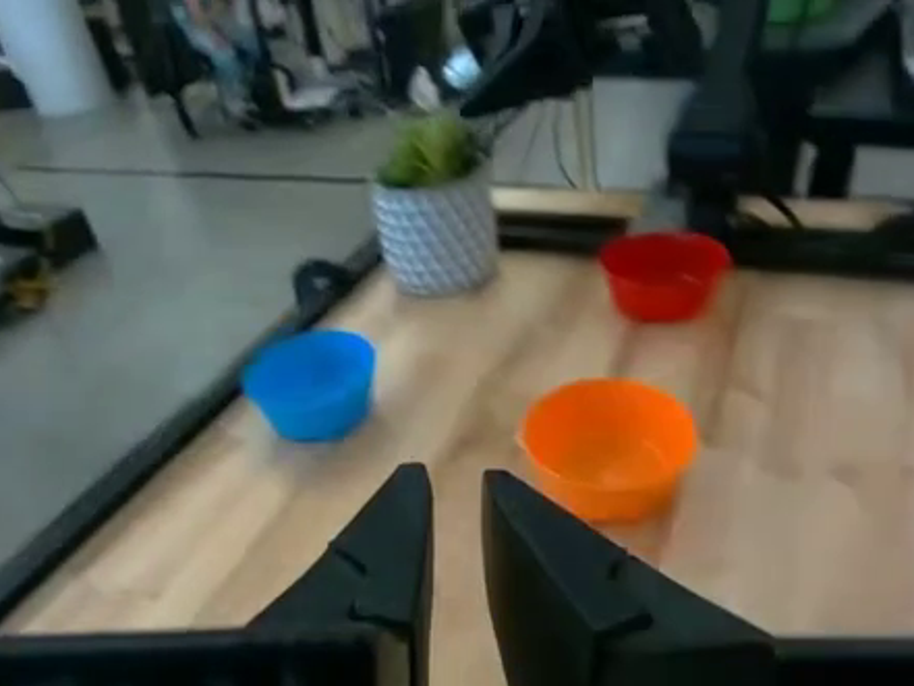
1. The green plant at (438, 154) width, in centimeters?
9.8
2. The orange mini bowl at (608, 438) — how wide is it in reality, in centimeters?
11.6
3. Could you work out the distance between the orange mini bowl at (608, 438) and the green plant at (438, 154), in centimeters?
35.3
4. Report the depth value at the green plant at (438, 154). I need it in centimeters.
69.8
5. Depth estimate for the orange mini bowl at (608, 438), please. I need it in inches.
20.6
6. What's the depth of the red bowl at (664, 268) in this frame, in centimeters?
68.8
